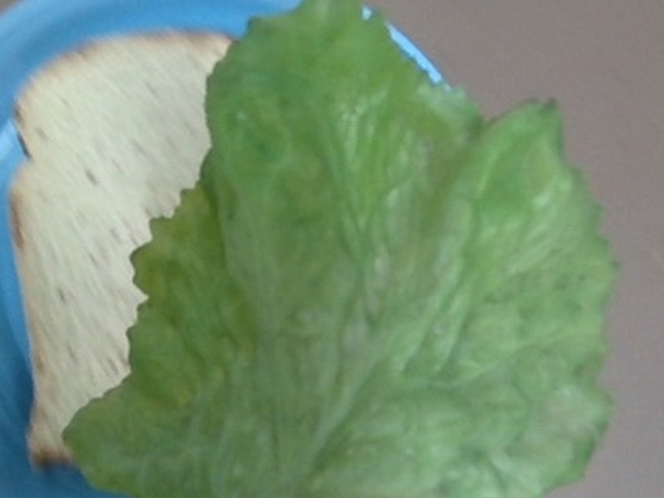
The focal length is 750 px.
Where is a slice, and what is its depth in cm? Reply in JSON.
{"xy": [110, 122], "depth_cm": 23.3}
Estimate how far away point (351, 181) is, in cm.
13.0
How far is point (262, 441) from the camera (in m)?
0.133
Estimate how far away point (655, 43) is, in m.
0.267
